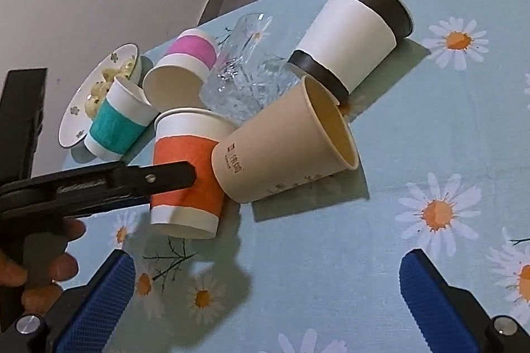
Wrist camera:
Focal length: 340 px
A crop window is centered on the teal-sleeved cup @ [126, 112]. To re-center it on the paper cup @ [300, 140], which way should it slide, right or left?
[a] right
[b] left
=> a
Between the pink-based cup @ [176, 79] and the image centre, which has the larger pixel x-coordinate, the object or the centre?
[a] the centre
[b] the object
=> a
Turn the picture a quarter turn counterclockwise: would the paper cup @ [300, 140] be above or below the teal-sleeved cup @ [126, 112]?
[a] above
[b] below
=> a
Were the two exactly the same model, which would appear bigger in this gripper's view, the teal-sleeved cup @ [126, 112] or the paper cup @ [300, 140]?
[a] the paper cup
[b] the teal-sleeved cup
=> a
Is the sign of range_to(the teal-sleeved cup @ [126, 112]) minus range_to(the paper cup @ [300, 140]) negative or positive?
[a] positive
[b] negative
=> a
